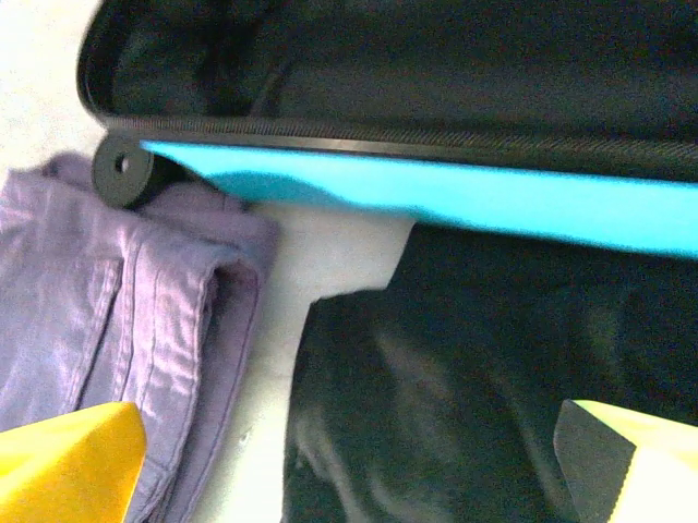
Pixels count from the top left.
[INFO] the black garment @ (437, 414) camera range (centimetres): 18.1
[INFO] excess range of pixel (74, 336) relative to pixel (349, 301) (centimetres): 4.2
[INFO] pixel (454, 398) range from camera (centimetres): 18.1
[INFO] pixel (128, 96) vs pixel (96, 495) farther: pixel (128, 96)
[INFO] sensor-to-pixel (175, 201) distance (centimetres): 27.6
